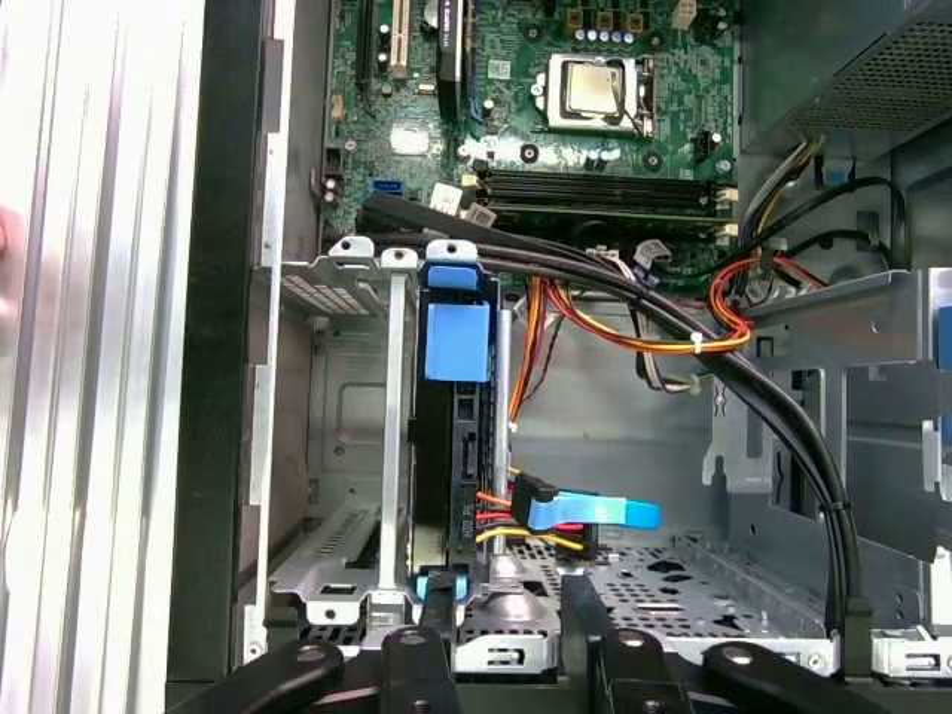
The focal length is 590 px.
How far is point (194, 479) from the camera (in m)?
0.178
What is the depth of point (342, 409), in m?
0.350
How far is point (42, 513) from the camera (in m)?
0.345
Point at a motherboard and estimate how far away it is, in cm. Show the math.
Pixel: (576, 118)
Edges: (327, 132), (734, 132)
Apparent size = 734 − 327 = 407 px
Real size ≈ 24.5 cm
Distance = focal length × real size ÷ apparent size = 590 × 24.5 ÷ 407 = 35.5 cm
